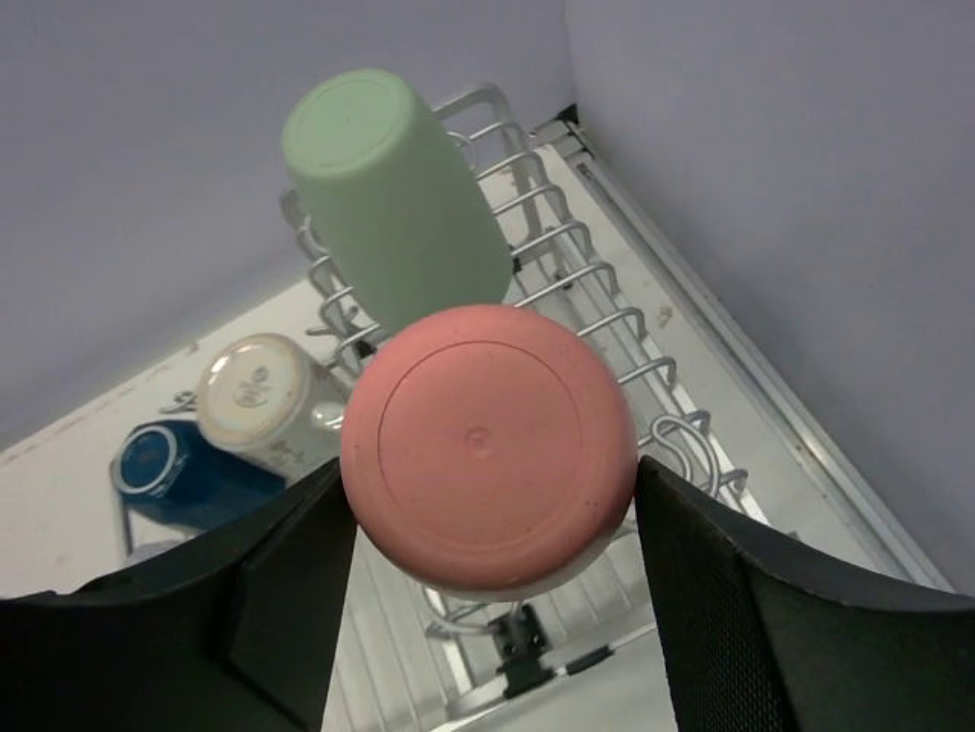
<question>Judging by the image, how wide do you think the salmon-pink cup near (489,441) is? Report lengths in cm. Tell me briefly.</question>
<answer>5.8 cm</answer>
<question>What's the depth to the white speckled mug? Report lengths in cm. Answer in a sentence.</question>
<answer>I'd say 39.6 cm.</answer>
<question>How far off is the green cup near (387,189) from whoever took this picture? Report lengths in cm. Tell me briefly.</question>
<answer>21.0 cm, roughly.</answer>
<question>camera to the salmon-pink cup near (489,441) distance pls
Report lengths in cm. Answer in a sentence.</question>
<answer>It's about 11.4 cm away.</answer>
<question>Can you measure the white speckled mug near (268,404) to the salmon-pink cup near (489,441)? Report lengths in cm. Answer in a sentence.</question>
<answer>The distance is about 32.0 cm.</answer>
